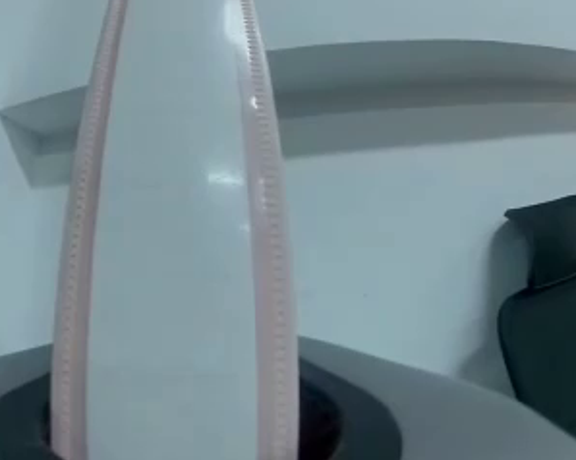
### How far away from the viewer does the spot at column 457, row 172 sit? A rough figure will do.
65 cm

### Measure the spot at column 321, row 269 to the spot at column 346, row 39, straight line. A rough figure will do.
44 cm

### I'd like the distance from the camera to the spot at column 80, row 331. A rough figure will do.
6 cm

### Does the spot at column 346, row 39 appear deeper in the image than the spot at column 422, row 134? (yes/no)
no

